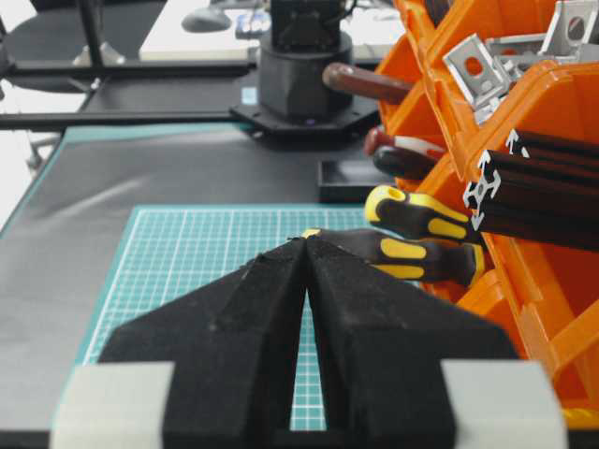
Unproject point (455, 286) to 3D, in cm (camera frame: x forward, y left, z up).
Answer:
(32.0, -8.4, -2.8)

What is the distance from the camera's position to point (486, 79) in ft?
0.905

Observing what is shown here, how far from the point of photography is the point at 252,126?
772 millimetres

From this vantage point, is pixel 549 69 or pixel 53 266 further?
pixel 53 266

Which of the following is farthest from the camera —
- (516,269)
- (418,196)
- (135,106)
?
(135,106)

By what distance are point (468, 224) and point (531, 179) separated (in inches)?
6.18

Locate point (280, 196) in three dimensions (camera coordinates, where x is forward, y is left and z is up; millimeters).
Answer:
(656, 17, 40)

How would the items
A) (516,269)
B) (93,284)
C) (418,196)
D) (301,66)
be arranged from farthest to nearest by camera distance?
(301,66) > (93,284) > (418,196) > (516,269)

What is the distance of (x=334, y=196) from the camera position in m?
0.634

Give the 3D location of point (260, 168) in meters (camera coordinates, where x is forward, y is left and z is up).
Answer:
(0.699, 0.041, 0.074)

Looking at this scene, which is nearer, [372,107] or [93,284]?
[93,284]

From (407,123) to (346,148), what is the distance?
12.01 inches

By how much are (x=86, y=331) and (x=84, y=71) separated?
0.526m

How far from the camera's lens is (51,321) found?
0.519m

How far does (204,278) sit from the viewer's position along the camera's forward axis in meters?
0.556

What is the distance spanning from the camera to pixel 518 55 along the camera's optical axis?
279 millimetres

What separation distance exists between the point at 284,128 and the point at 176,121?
0.152 metres

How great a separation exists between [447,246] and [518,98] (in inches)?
4.54

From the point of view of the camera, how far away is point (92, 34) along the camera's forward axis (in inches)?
35.27

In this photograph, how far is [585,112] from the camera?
0.674ft

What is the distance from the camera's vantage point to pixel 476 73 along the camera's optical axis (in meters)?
0.294

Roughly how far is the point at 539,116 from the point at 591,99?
0.056 ft
